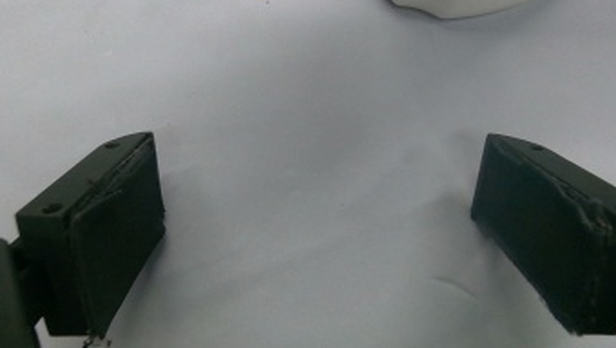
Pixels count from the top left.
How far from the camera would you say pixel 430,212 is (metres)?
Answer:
0.106 metres or so.
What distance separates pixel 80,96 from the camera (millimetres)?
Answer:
114 millimetres from the camera.
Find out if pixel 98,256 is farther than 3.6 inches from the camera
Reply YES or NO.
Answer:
NO
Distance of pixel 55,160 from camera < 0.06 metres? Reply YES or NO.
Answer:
NO
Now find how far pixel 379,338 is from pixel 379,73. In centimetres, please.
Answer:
About 7.5 centimetres.
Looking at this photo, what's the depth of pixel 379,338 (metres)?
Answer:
Its depth is about 0.094 metres.
